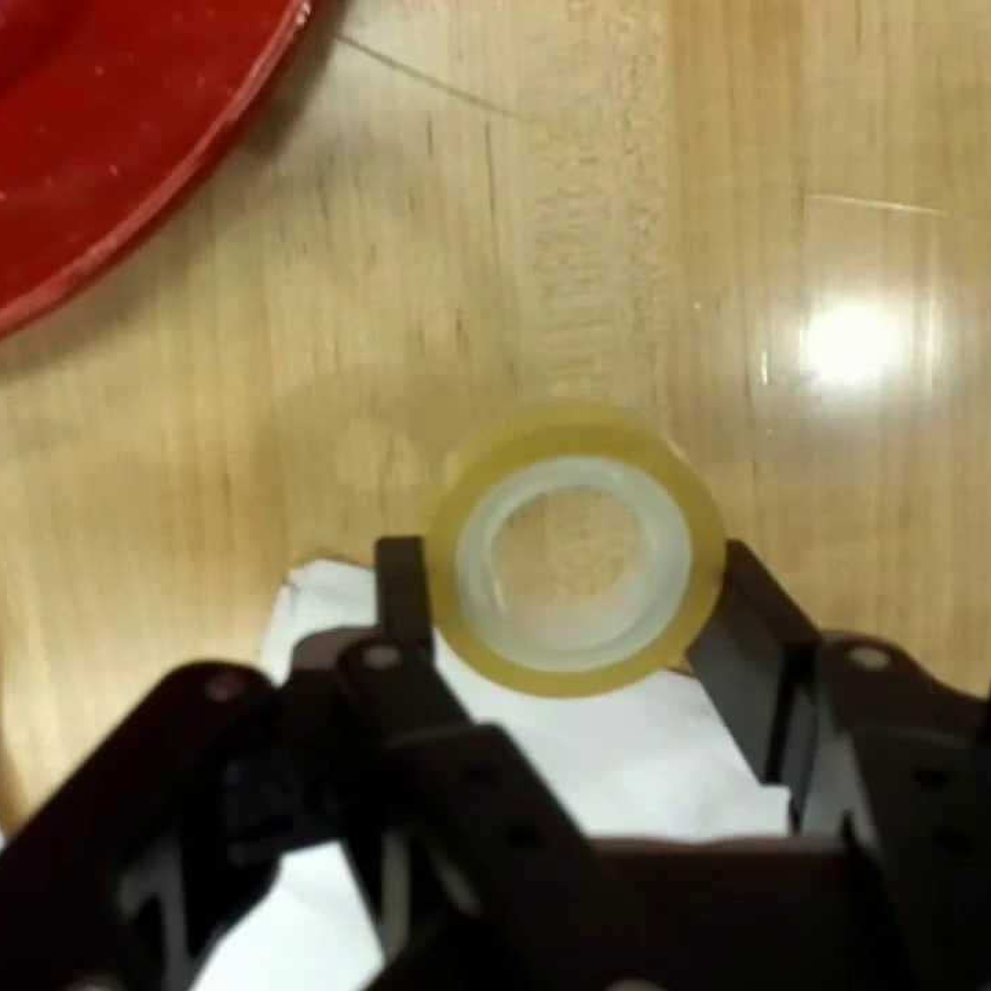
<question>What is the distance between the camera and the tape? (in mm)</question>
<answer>158 millimeters</answer>
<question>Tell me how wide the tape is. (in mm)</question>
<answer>47 millimeters</answer>
